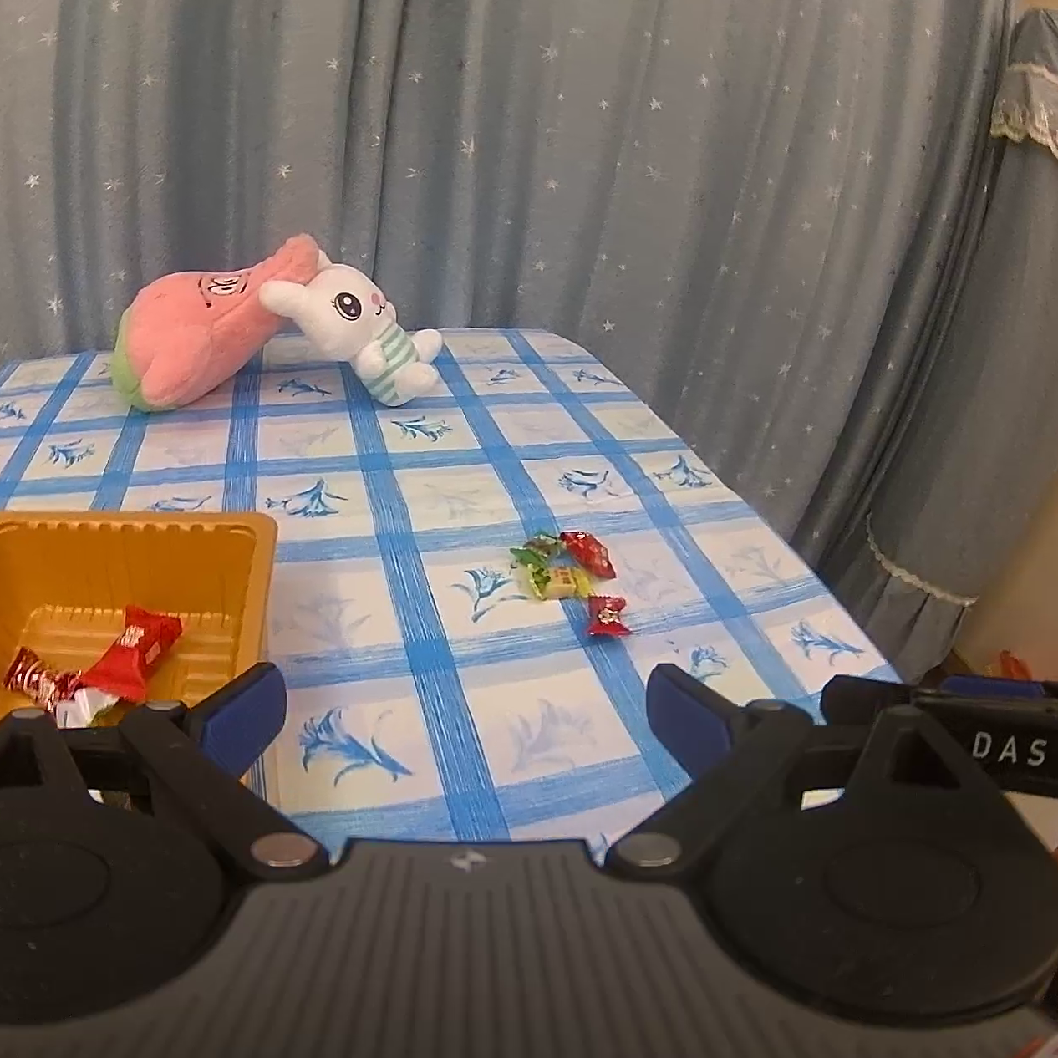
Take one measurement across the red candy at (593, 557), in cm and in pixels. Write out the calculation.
True size ≈ 5.0 cm
Edges: (567, 531), (613, 578)
Size in pixels = √((613 − 567)² + (578 − 531)²) = 66 px
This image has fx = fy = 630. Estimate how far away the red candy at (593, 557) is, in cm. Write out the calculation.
Depth = focal length × true size / size in pixels = 630 × 5.0 / 66 = 47.7 cm
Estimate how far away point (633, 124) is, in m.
0.763
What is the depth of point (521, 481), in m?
0.550
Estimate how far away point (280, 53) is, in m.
0.551
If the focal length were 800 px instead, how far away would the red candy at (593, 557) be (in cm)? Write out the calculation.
Depth = focal length × true size / size in pixels = 800 × 5.0 / 66 = 60.6 cm
